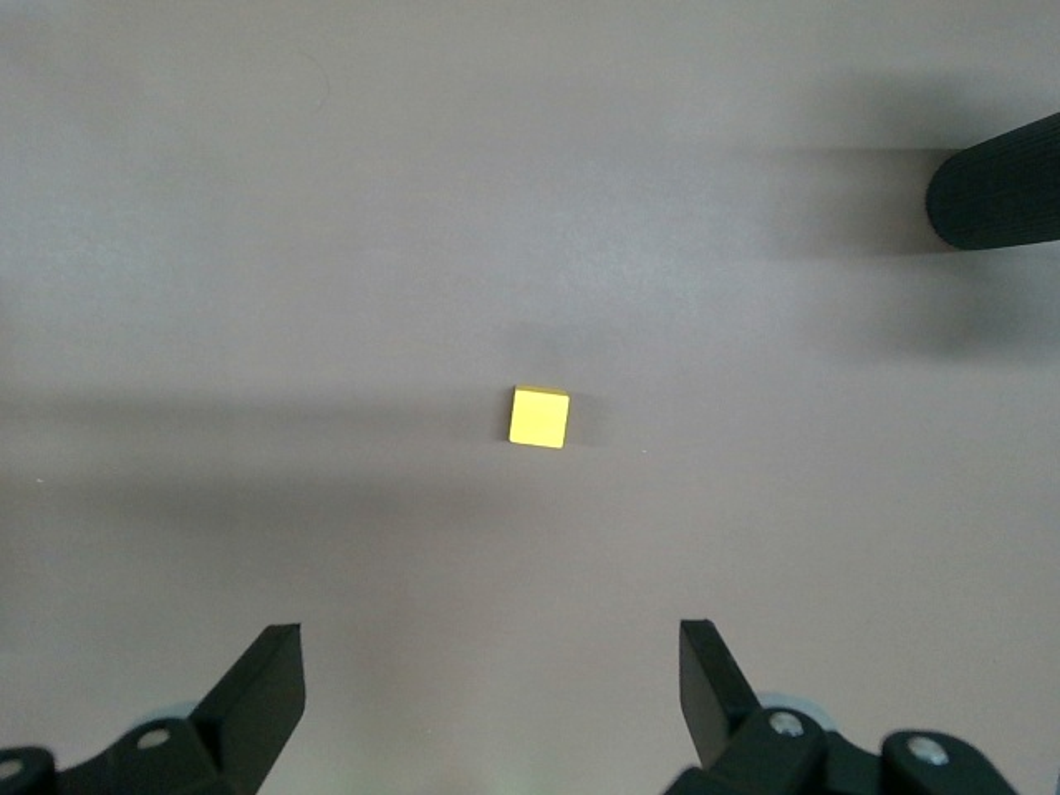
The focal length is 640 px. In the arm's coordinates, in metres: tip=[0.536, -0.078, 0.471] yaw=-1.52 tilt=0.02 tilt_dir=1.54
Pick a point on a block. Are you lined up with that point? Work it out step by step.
Block: at (540, 418)
Spot straight below the gripper: (528, 411)
Gap right in the image ≈ 0.011 m
Gap up in the image ≈ -0.006 m
Image right, in the arm's axes = (cos(yaw), sin(yaw)) = (cos(-1.52), sin(-1.52)) = (0.051, -0.999)
Image up, in the arm's axes = (-sin(yaw), cos(yaw)) = (0.999, 0.051)
Move = gap right · image right + gap up · image up = 0.011 · (0.051, -0.999) + (-0.006) · (0.999, 0.051) = (-0.005, -0.011) m
Goal = tip + move = (0.536, -0.078) + (-0.005, -0.011) = (0.531, -0.089) m
Distance to move = √((-0.005)² + (-0.011)²) = 0.012 m
Lined up (within 0.02 m)? 0.012 < 0.02, so yes
